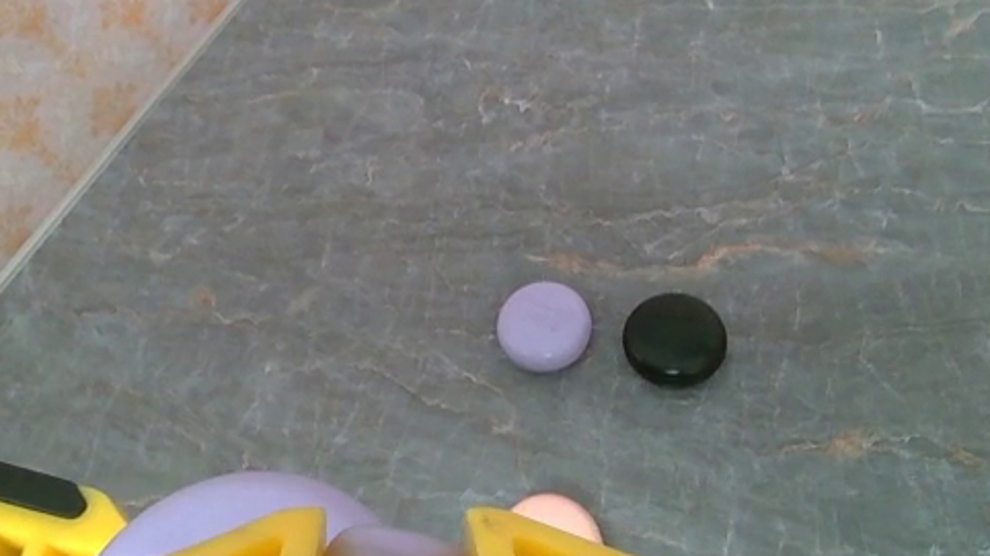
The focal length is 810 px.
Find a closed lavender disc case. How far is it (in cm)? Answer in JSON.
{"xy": [541, 325], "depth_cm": 42.0}
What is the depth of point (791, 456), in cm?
36.4
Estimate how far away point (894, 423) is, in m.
0.357
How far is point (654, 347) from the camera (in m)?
0.393
